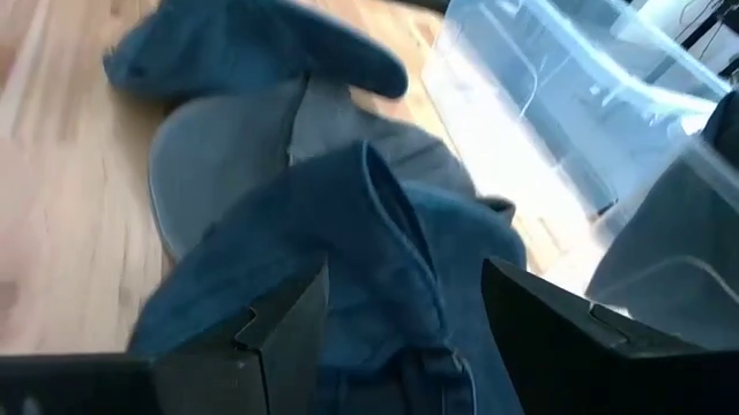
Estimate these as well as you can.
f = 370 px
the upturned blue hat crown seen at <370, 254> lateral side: Left
